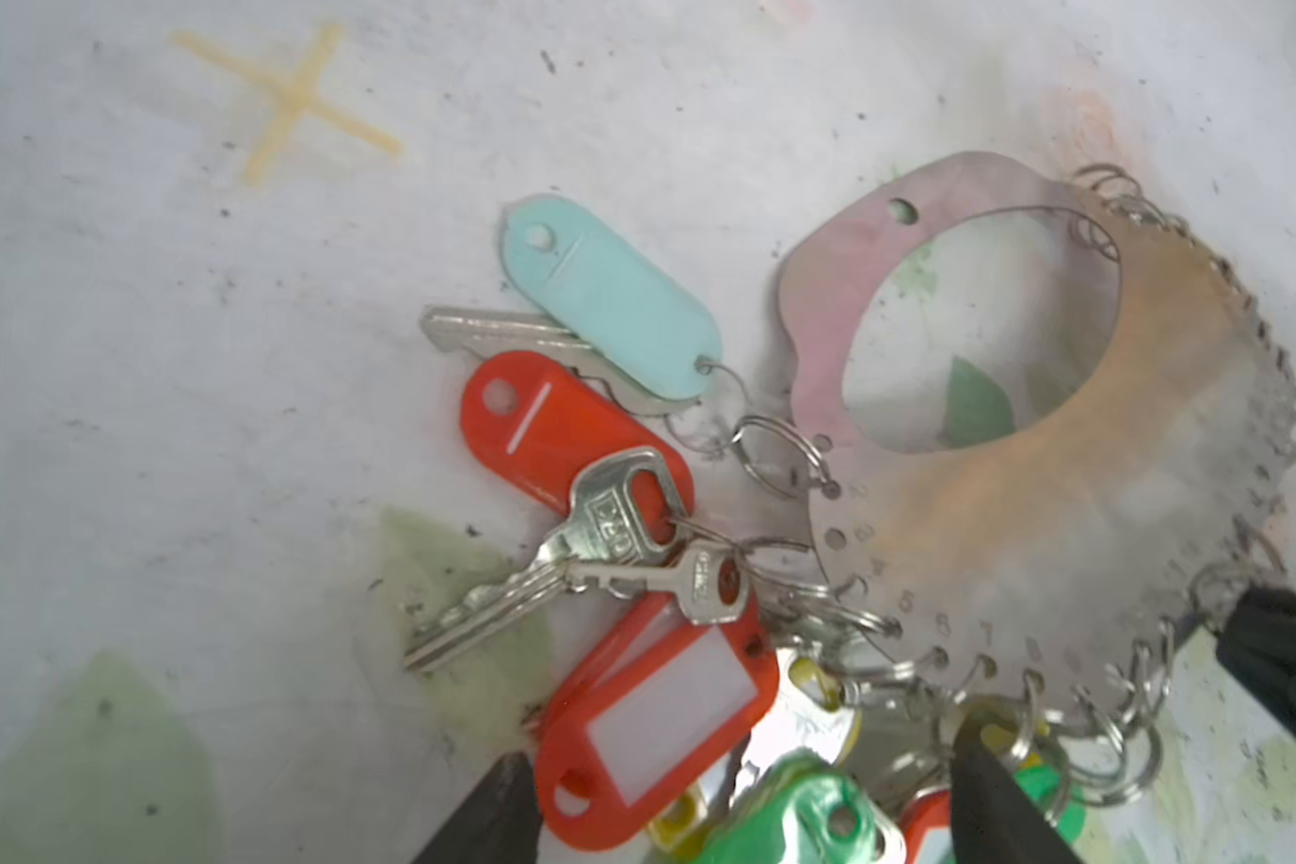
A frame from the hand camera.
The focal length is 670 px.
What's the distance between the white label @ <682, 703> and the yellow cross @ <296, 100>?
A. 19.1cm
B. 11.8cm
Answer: B
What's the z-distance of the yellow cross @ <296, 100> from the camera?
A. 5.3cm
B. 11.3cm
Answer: B
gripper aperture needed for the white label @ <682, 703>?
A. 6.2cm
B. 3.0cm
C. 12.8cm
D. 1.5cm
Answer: D
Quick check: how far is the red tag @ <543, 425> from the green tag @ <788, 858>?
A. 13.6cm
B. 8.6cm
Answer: B
